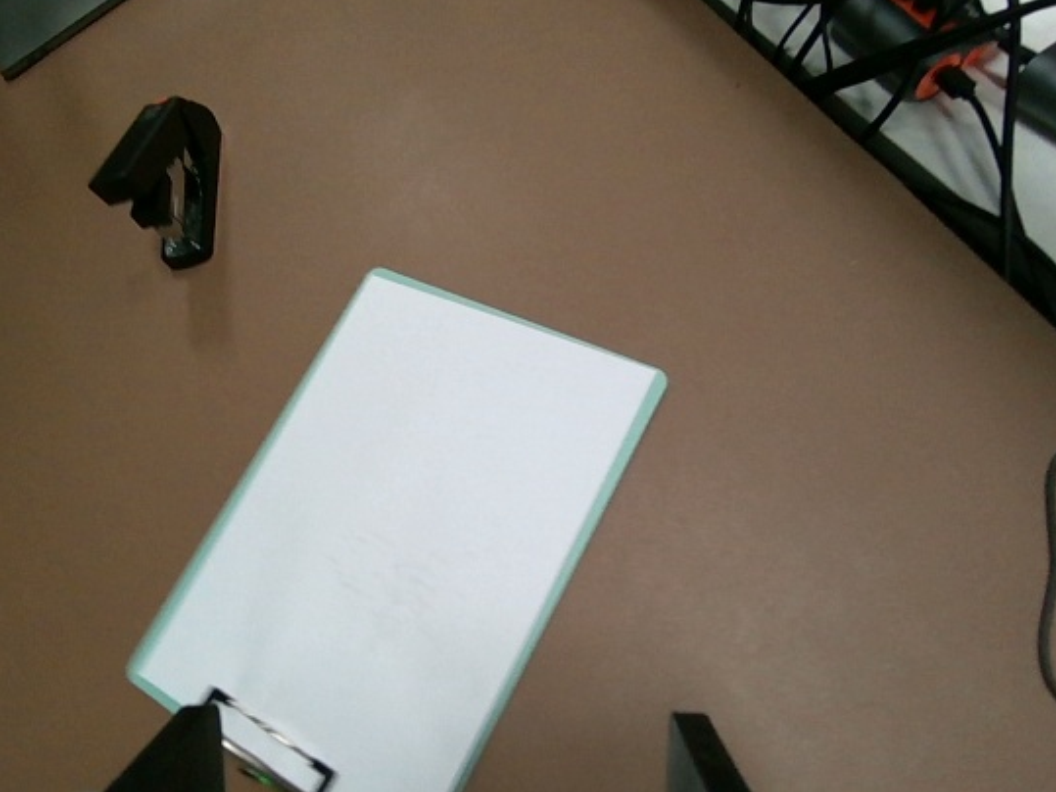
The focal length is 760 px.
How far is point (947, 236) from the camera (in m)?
0.421
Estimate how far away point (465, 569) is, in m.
0.430
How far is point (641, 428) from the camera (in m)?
0.431
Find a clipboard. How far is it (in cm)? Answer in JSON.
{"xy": [400, 565], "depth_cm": 44.2}
